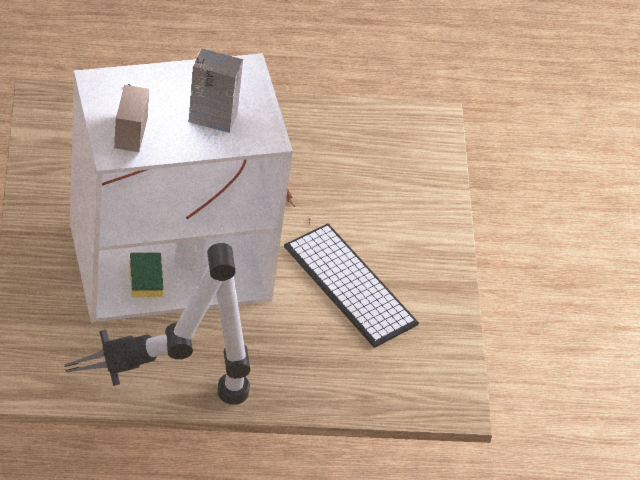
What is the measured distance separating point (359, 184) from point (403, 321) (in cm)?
44.7

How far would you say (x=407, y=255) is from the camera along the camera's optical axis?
17.125 ft

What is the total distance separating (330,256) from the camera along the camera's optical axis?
5.170 metres

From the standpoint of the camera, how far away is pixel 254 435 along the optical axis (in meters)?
5.619

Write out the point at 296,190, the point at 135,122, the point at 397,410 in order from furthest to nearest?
the point at 296,190 → the point at 397,410 → the point at 135,122

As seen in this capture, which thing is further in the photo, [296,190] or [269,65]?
[269,65]

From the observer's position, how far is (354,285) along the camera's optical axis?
512.3 centimetres

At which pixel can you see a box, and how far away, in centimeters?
[215, 90], 463.3 centimeters

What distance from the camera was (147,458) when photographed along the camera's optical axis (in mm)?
5538

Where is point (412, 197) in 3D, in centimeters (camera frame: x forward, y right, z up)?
(534.5, 22.6, 10.4)

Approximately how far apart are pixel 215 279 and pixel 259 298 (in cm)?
53.9

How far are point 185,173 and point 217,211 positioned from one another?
0.133 m

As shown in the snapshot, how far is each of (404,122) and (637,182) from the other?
1110 millimetres

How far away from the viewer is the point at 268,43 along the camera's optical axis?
6.575m

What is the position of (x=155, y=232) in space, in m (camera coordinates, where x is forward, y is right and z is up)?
(4.839, -0.364, 0.017)

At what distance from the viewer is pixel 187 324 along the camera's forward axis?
4.586 meters

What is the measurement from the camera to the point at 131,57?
6475 mm

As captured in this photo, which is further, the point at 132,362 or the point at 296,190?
the point at 296,190
